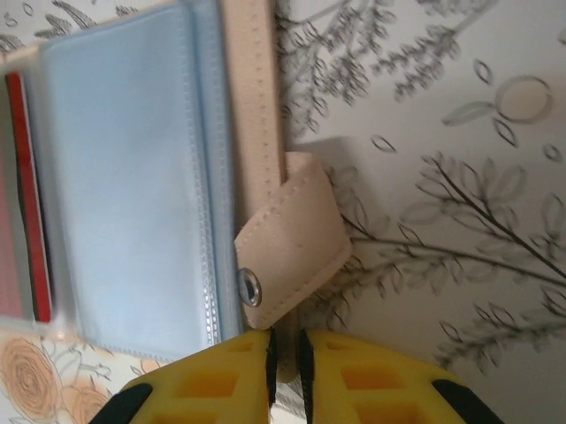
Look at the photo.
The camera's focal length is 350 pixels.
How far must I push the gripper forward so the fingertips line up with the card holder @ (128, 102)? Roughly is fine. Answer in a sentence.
Counting only the direction the gripper points, the card holder @ (128, 102) is ahead of the jaw tips by 5 cm.
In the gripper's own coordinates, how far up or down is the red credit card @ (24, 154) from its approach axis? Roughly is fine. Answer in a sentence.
The TCP, moving up or down in the gripper's own frame to center on the red credit card @ (24, 154), needs to go 3 cm up.
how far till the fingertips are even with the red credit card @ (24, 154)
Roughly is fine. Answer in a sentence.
The approach depth from the fingertips to the red credit card @ (24, 154) is about 7 cm.
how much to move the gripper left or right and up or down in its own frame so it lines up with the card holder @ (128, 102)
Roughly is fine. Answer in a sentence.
The sideways and vertical offset from the gripper's axis to the card holder @ (128, 102) is 5 cm to the left and 6 cm up.
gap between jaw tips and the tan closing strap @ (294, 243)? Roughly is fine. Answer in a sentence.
The gap from the gripper tips to the tan closing strap @ (294, 243) is around 3 cm.
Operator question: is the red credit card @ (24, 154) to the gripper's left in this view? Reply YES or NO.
YES
